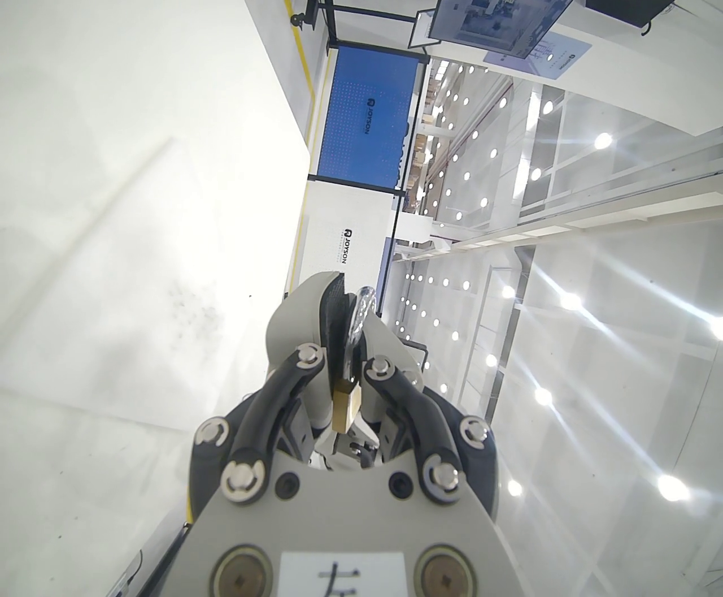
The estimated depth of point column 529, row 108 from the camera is 15.7 ft.
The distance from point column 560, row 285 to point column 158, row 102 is 19.6 ft.
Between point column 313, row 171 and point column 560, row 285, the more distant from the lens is point column 560, row 285.
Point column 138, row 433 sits 0.8 ft from the camera.
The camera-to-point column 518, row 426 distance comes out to 16.9 ft.
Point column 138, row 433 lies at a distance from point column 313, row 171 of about 10.4 ft.
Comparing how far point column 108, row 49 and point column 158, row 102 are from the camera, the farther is point column 158, row 102.
